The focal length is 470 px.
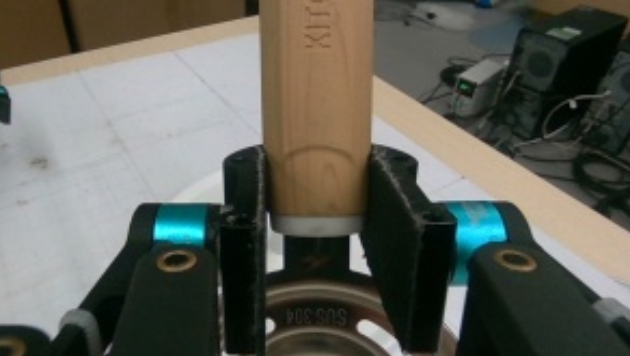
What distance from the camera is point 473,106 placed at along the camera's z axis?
5.581 feet

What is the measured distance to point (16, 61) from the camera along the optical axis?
1746 mm

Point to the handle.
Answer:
(318, 39)

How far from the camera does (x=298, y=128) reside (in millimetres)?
99

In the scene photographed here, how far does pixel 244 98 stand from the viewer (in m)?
0.539

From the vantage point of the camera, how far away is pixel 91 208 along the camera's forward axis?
1.252ft

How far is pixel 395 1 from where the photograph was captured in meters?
2.694

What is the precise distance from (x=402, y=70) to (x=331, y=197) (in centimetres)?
203.2

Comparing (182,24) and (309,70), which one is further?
(182,24)

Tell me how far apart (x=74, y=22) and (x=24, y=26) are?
188mm

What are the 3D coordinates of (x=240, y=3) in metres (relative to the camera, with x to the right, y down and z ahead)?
(-0.339, -0.791, 2.080)

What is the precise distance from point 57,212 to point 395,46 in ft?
6.707

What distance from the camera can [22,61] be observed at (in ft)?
5.765

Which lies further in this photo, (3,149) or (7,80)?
(7,80)

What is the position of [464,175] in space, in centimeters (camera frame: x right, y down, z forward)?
(13.9, -0.2, 45.7)

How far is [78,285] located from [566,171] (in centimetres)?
155.7

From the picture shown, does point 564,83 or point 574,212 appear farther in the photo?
point 564,83

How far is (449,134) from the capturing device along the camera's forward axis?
0.522 m
